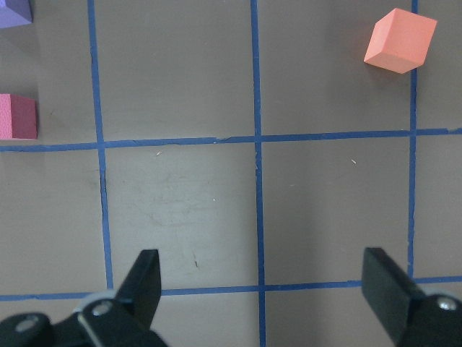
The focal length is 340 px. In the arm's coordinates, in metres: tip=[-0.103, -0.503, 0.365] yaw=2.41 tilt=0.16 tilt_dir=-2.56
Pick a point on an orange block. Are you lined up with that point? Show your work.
Orange block: at (401, 35)
Spot straight below the gripper: (240, 184)
Offset right in the image ≈ 0.218 m
Offset up in the image ≈ 0.202 m
Image right, in the arm's axes = (cos(yaw), sin(yaw)) = (cos(2.41), sin(2.41)) = (-0.744, 0.668)
Image up, in the arm's axes = (-sin(yaw), cos(yaw)) = (-0.668, -0.744)
Move = offset right × image right + offset up × image up = 0.218 × (-0.744, 0.668) + 0.202 × (-0.668, -0.744) = (-0.297, -0.005) m
Goal = tip + move = (-0.103, -0.503) + (-0.297, -0.005) = (-0.400, -0.508) m
Length of the move = √((-0.297)² + (-0.005)²) = 0.297 m
Lined up (within 0.02 m)? 0.297 ≥ 0.02, so no
